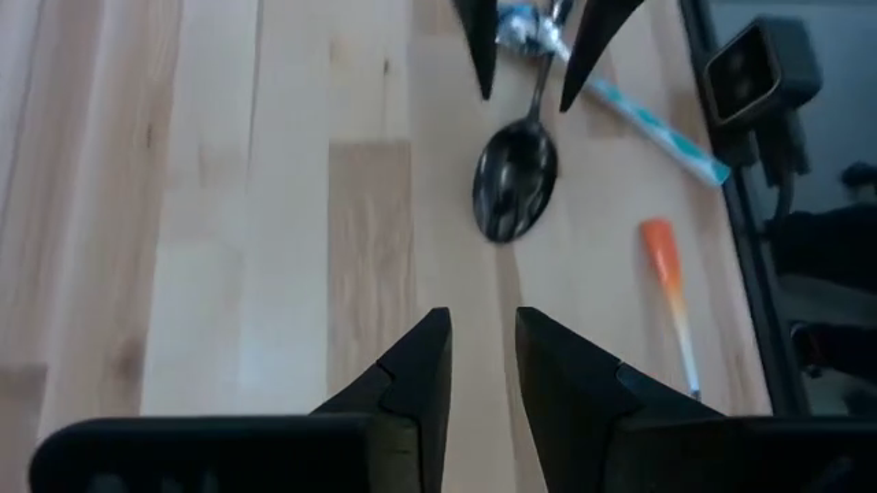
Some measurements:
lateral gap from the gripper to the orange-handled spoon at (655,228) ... 11.0 cm to the right.
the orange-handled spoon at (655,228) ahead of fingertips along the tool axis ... 14.5 cm.
